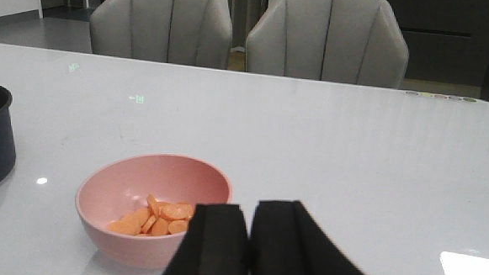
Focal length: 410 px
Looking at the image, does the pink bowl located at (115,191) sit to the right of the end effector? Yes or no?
no

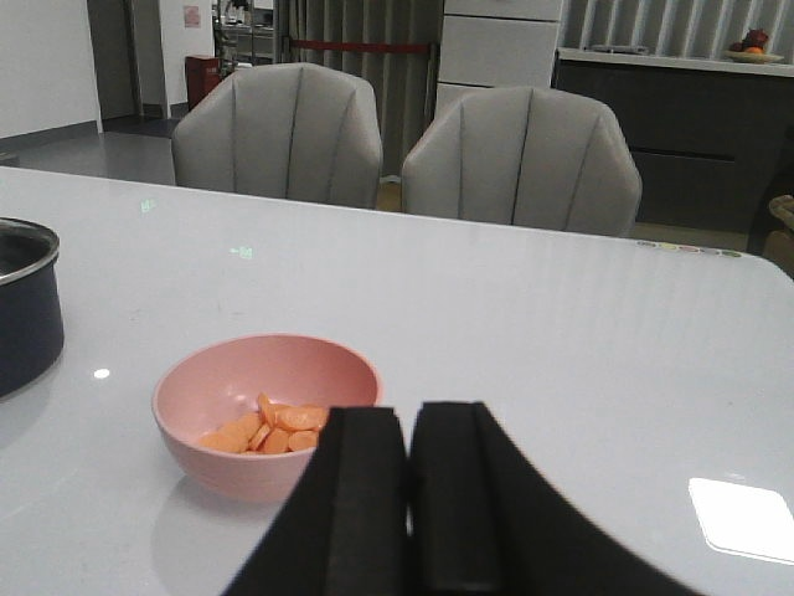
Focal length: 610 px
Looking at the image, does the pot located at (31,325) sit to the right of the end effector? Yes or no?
no

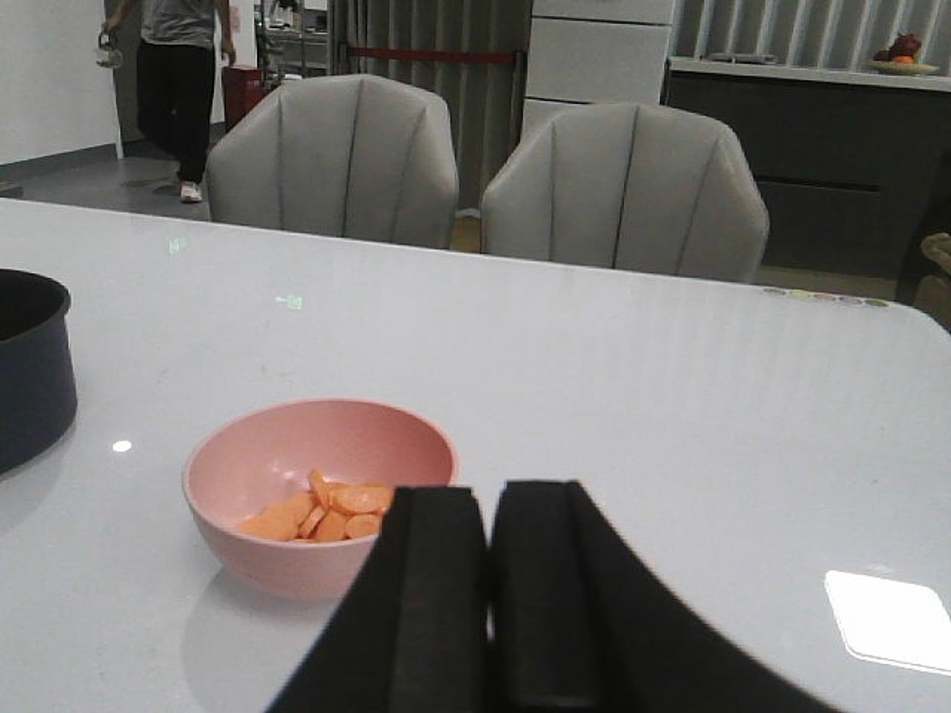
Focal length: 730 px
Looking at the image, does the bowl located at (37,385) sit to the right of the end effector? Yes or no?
no

